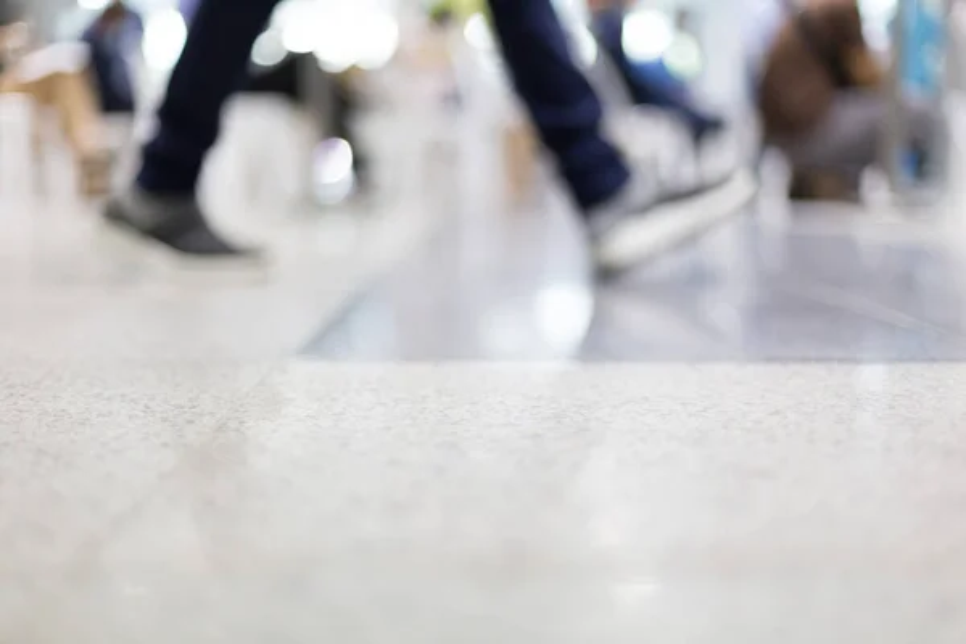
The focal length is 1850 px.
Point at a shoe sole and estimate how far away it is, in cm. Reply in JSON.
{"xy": [168, 253], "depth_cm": 314.9}
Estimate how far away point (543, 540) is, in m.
1.708
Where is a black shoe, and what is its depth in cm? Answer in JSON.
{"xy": [173, 226], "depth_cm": 310.2}
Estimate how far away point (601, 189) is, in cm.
298.4
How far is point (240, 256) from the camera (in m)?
3.101
